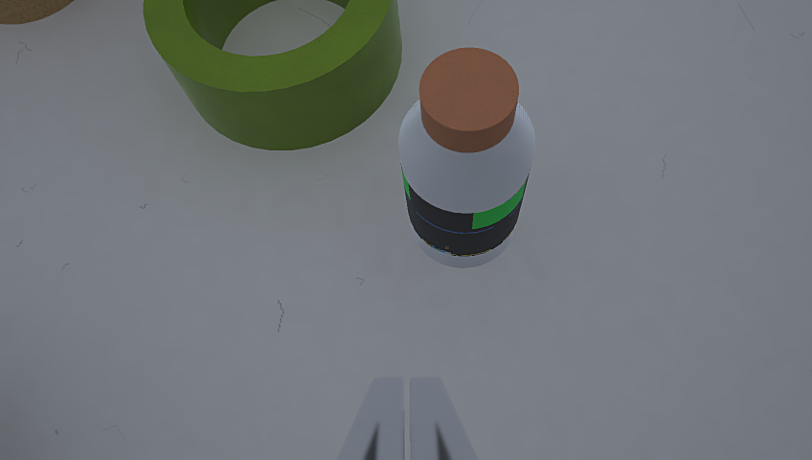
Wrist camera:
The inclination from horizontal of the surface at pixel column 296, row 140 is 90°.
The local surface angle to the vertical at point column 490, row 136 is 0°.
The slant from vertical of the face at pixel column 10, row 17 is 6°.
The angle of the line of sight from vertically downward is 23°.
